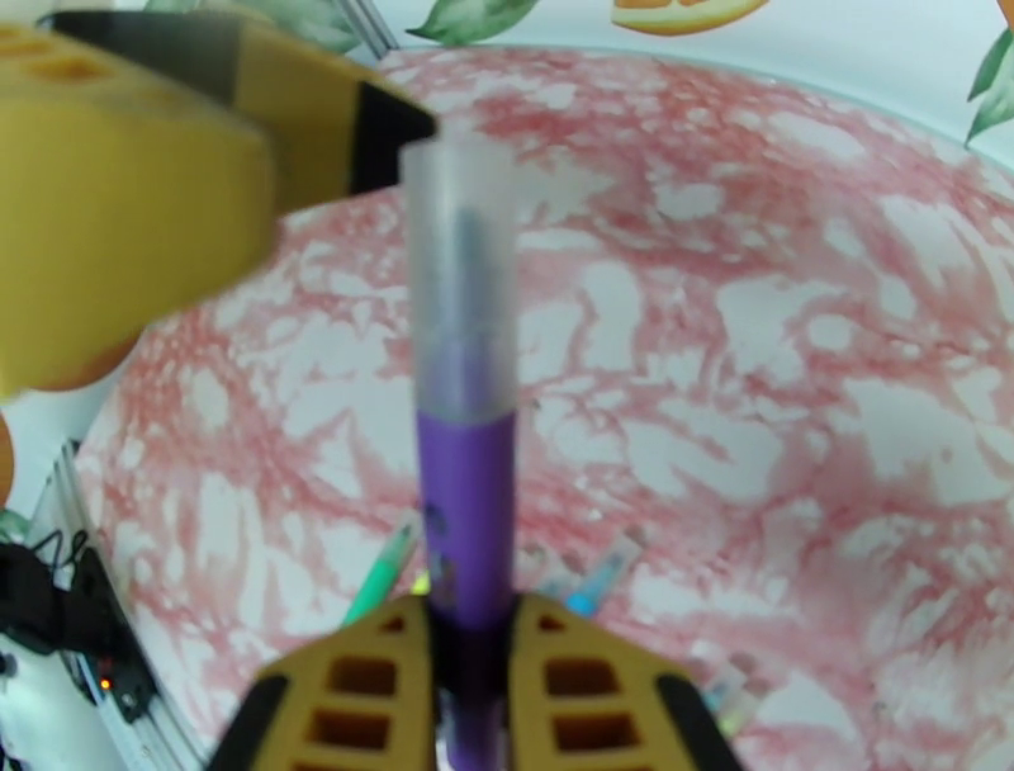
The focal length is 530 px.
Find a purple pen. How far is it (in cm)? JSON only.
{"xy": [459, 190], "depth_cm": 6.0}
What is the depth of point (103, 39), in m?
0.07
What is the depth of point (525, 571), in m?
0.26
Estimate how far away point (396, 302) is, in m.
0.39
